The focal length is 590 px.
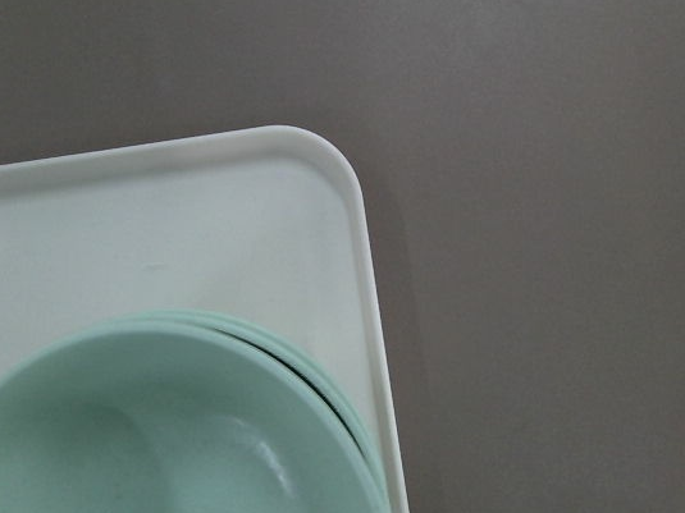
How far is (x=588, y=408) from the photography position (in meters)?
0.24

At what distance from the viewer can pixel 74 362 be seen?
190 mm

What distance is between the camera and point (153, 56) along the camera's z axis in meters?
0.25

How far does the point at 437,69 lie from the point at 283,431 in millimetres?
161

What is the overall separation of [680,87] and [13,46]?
286mm

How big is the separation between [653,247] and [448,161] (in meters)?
0.09

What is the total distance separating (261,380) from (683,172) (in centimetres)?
19.4

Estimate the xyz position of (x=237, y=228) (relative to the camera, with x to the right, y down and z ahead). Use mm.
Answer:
(-44, -12, 248)

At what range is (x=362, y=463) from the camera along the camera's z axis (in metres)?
0.21

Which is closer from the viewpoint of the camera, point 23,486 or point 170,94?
point 23,486

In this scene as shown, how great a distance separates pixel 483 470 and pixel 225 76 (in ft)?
0.65

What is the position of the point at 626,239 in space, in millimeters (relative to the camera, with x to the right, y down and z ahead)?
(119, -7, 248)

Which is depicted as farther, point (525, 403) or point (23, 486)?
point (525, 403)

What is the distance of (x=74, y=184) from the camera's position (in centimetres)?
25.0

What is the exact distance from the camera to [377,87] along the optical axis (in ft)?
0.83

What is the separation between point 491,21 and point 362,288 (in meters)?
0.13

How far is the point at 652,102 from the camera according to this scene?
25.1cm

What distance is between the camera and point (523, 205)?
0.818 feet

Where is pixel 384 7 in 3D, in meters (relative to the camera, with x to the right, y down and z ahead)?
(0.018, -0.107, 0.255)

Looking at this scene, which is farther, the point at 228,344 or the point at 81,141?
the point at 81,141

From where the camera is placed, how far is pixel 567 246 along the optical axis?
0.25m
